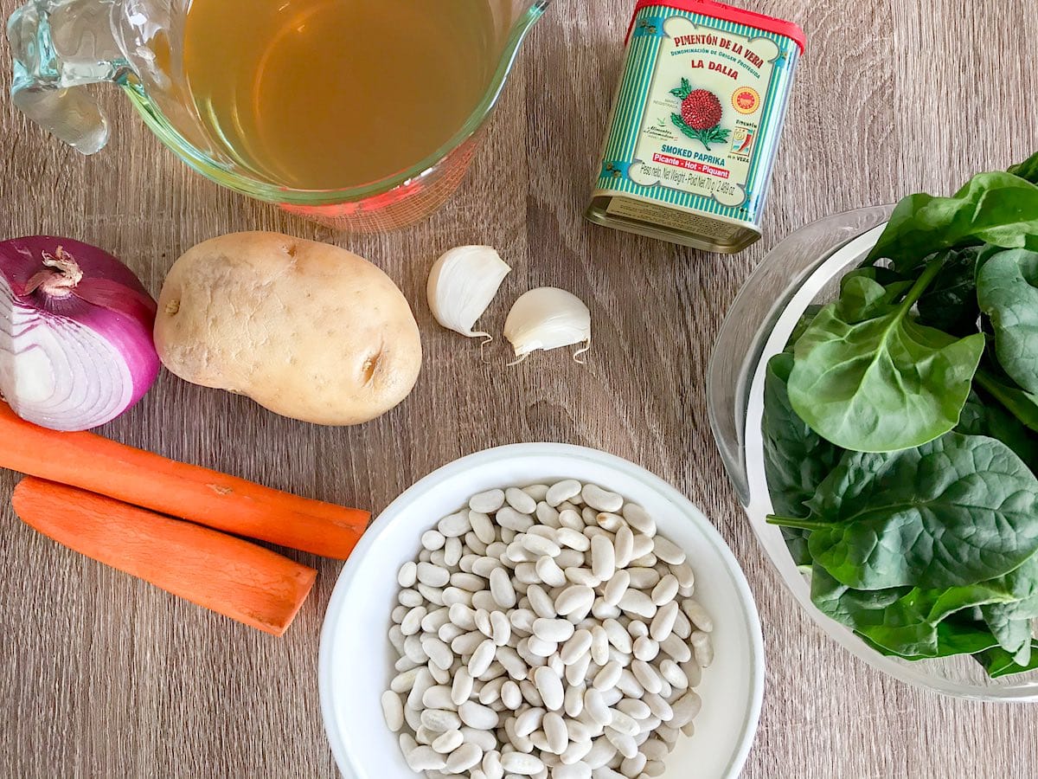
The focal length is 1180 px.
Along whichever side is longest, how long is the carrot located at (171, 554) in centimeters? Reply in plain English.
around 12.0cm
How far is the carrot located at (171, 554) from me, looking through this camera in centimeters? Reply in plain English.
I'd estimate 45.8cm.
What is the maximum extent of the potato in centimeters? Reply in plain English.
It comes to about 9.8cm.
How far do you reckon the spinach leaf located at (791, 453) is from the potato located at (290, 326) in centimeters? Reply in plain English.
Best guess: 18.4cm.
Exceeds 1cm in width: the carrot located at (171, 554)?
yes
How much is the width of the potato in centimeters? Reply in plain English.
Probably around 6.3cm.
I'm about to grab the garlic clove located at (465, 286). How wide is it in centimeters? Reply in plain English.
Something like 2.7cm.
